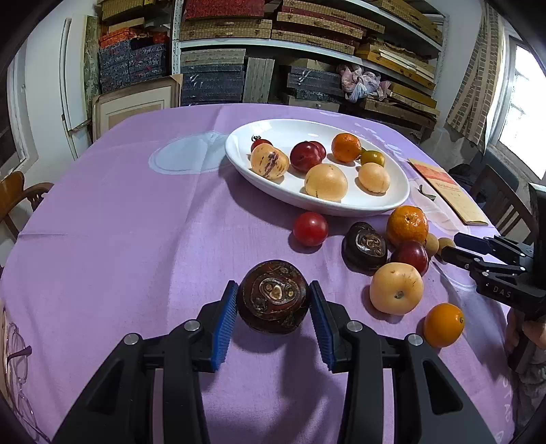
(1) Determine the distance from pixel (369,84) to pixel (382,77). In inches, please.
Solution: Around 8.6 in
(2) Which has the larger depth value, pixel (143,195) or pixel (183,342)?
Solution: Pixel (143,195)
(3) Pixel (119,295) is how far from the camera? In inches, please.
Solution: Around 5.1 in
(4) Pixel (382,77) or pixel (342,285): which one is farther away from the camera?
Solution: Pixel (382,77)
